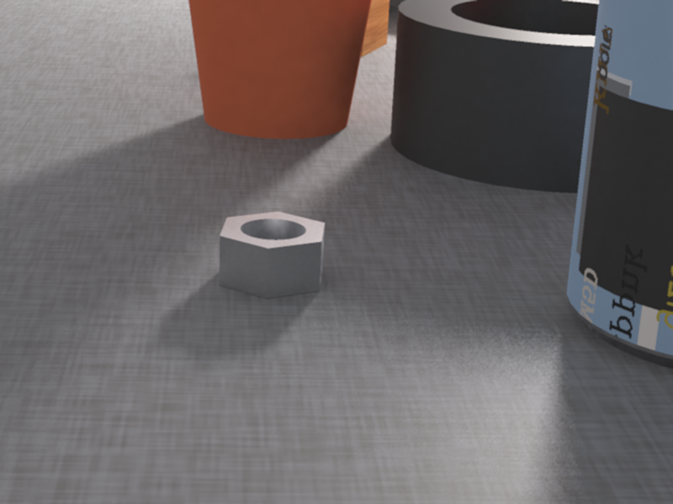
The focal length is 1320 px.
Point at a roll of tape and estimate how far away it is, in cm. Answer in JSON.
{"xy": [495, 89], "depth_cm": 42.4}
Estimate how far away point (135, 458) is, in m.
0.251
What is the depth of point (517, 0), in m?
0.500
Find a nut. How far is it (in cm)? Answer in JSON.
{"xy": [272, 259], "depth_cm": 32.6}
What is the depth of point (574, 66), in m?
0.415
